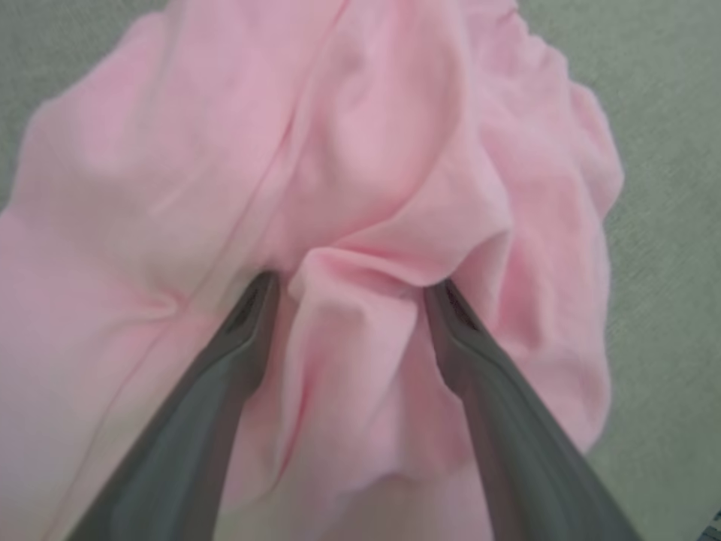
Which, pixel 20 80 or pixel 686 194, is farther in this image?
pixel 686 194

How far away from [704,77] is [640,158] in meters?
0.082

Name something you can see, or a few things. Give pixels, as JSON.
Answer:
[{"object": "garment", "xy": [158, 188]}]

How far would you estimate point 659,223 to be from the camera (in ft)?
0.560

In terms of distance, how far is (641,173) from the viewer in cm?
17.3

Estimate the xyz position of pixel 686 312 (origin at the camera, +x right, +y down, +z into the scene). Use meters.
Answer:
(0.145, 0.019, 0.167)

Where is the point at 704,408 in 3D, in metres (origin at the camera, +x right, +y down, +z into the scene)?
(0.150, 0.060, 0.163)

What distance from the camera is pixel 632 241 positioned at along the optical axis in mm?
165

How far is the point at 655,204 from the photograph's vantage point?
0.565 ft

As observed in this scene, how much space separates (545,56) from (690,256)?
0.115 m

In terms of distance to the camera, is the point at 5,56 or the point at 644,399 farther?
the point at 644,399

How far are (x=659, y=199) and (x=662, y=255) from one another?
0.090 feet

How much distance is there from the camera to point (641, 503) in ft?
0.487

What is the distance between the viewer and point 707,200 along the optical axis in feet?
0.594

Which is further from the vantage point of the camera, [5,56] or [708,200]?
[708,200]

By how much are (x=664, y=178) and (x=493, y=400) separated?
17.3 cm

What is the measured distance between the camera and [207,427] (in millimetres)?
65

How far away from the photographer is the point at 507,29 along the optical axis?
0.137 meters
